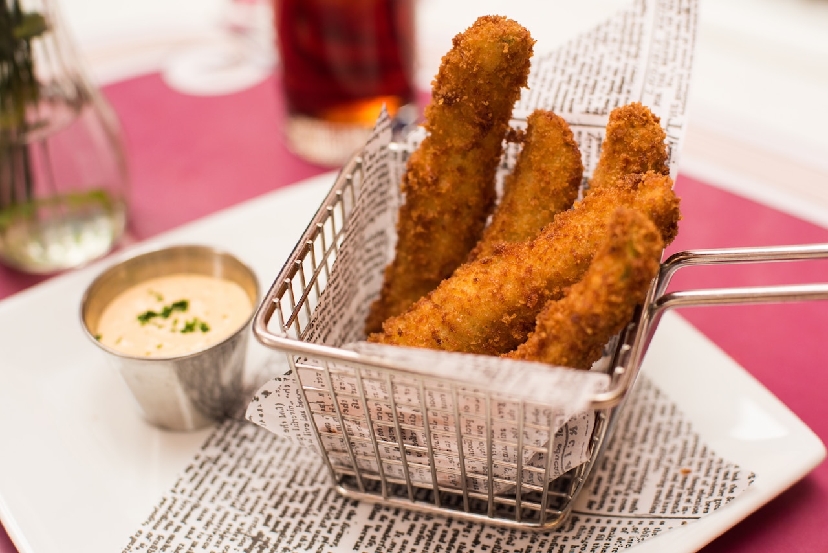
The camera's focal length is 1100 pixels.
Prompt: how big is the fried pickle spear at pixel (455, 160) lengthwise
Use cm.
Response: approx. 10.9cm

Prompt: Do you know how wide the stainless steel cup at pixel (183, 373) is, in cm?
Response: approx. 6.0cm

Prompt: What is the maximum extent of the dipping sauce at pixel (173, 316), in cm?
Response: approx. 5.3cm

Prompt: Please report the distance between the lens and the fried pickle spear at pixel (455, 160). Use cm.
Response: approx. 35.6cm

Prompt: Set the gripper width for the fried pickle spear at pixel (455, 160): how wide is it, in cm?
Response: approx. 2.6cm

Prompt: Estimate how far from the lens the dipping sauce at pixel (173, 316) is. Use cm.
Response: approx. 37.7cm

